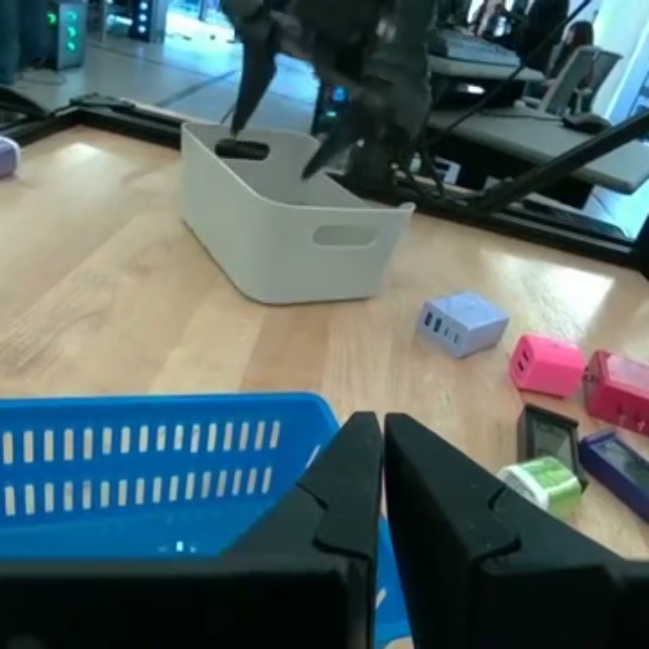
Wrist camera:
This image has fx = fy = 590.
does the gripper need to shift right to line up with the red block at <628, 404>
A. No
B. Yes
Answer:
B
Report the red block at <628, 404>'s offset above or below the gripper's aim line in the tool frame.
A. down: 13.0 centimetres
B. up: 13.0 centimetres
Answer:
A
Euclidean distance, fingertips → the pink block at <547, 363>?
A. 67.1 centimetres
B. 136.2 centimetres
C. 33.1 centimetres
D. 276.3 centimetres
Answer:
C
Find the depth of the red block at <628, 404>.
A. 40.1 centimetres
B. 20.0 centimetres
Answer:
A
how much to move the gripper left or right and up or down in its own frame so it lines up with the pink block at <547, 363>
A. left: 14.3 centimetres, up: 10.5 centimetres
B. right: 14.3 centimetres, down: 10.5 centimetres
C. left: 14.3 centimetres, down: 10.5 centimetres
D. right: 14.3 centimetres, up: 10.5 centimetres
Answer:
B
